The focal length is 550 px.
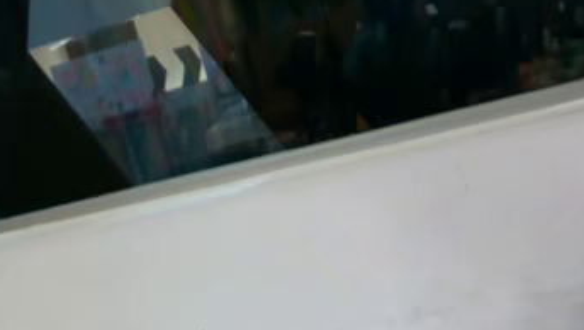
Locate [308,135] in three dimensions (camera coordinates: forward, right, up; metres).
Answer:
(0.726, 0.017, 0.038)

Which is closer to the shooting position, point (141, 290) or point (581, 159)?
point (581, 159)

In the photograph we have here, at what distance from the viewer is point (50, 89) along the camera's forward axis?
71.9cm

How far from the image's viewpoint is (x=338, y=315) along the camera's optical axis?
2.382ft

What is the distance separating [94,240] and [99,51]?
0.830 ft

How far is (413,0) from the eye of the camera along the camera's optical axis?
2.264 ft

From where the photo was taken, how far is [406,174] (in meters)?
0.689

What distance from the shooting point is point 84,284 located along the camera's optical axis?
0.729 m

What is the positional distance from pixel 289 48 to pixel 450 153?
0.761 feet

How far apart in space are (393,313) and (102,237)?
1.286 feet

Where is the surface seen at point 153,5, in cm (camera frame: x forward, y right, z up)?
(69.5, -17.9, 20.4)

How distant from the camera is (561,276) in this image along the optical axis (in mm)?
709

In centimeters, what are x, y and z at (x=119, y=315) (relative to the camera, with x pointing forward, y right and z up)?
(73.6, -24.0, -20.9)

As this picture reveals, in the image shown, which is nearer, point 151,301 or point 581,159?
point 581,159

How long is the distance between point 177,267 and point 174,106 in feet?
0.704

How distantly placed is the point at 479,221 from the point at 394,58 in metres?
0.222

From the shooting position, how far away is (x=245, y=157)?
733 mm

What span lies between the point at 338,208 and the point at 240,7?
27.9 cm

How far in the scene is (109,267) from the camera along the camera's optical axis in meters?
0.722

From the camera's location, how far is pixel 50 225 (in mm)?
715
